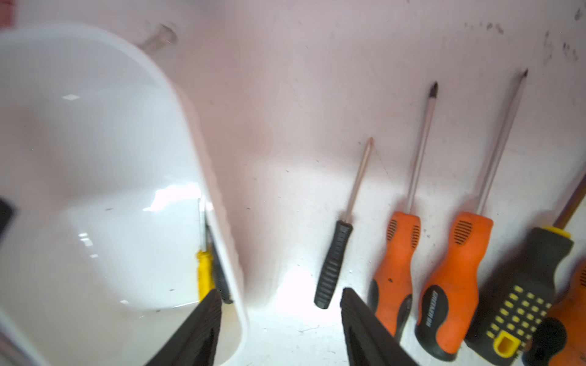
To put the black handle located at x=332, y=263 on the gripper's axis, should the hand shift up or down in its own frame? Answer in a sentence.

In the gripper's frame, pointing straight at the black handle located at x=332, y=263 requires the gripper to move down.

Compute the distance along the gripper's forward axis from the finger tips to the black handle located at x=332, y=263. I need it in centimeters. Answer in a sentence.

Depth-wise, along the approach, the black handle located at x=332, y=263 lies in front of the fingers by 6.4 cm.

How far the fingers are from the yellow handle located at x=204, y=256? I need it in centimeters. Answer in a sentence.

The separation between the fingertips and the yellow handle located at x=204, y=256 measures 13.0 cm.

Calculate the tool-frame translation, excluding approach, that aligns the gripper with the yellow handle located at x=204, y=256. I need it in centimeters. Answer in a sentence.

The sideways and vertical offset from the gripper's axis to the yellow handle located at x=204, y=256 is 7.9 cm left and 5.9 cm down.

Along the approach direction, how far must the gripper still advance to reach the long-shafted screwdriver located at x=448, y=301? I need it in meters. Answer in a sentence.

Counting only the direction the gripper points, the long-shafted screwdriver located at x=448, y=301 is ahead of the jaw tips by 0.031 m.

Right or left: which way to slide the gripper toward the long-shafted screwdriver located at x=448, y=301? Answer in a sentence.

With respect to the fingers, the long-shafted screwdriver located at x=448, y=301 is located on the right.

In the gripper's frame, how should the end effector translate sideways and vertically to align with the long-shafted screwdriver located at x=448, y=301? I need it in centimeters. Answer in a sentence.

Aligning the claw with the long-shafted screwdriver located at x=448, y=301 in the tool frame takes 11.2 cm right and 4.5 cm down.

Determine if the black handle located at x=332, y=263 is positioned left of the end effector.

No

